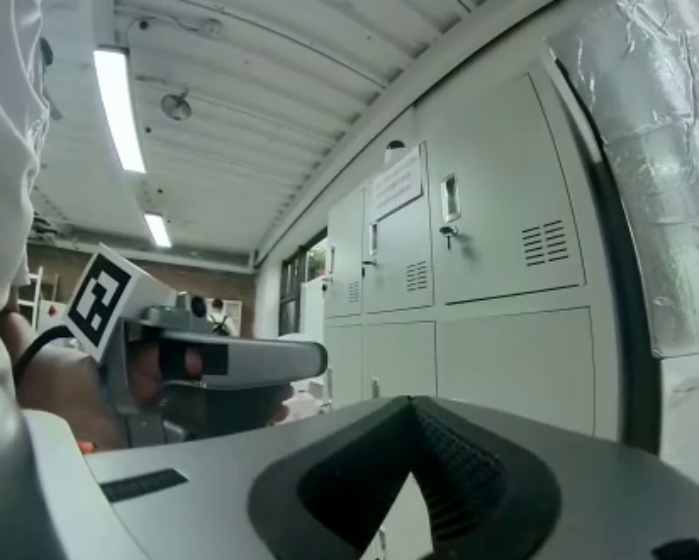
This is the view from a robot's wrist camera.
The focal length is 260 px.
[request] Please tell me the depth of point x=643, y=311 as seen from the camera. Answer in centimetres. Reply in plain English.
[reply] Along the camera's viewing axis, point x=643, y=311 is 20.6 centimetres out.
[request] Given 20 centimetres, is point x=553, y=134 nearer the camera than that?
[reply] No.
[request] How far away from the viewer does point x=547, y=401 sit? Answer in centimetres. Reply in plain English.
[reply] Looking through the camera, point x=547, y=401 is about 27.5 centimetres away.
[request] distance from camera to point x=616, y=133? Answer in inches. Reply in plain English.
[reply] Looking through the camera, point x=616, y=133 is about 9.0 inches away.
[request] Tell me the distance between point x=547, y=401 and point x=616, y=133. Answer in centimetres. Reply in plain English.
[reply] As the crow flies, point x=547, y=401 to point x=616, y=133 is 44.2 centimetres.
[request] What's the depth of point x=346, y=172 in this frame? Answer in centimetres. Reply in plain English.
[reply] The distance from the camera to point x=346, y=172 is 207.9 centimetres.
